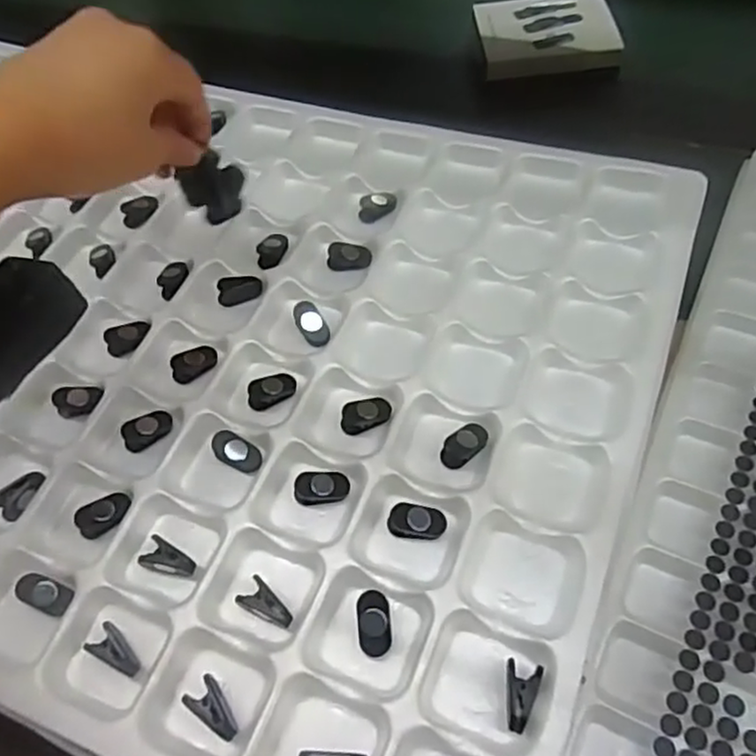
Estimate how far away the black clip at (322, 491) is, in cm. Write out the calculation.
Edges: (293, 490), (350, 487)
Actual span ≈ 2.4 cm
Span in pixels = √((350 − 293)² + (490 − 487)²) = 57 px
Focal length ≈ 690 px
Distance from the camera = focal length × actual span ÷ span in pixels = 690 × 2.4 ÷ 57 = 29.1 cm
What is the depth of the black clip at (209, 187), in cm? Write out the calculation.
Edges: (201, 157), (238, 214)
Actual span ≈ 3.4 cm
Span in pixels = √((238 − 201)² + (214 − 157)²) = 68 px
Distance from the camera = focal length × actual span ÷ span in pixels = 690 × 3.4 ÷ 68 = 34.5 cm
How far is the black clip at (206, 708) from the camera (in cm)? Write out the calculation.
Edges: (184, 694), (232, 741)
Actual span ≈ 2.4 cm
Span in pixels = √((232 − 184)² + (741 − 694)²) = 67 px
Distance from the camera = focal length × actual span ÷ span in pixels = 690 × 2.4 ÷ 67 = 24.7 cm
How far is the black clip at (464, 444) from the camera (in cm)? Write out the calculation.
Edges: (442, 464), (483, 427)
Actual span ≈ 2.4 cm
Span in pixels = √((483 − 442)² + (464 − 427)²) = 55 px
Distance from the camera = focal length × actual span ÷ span in pixels = 690 × 2.4 ÷ 55 = 30.1 cm
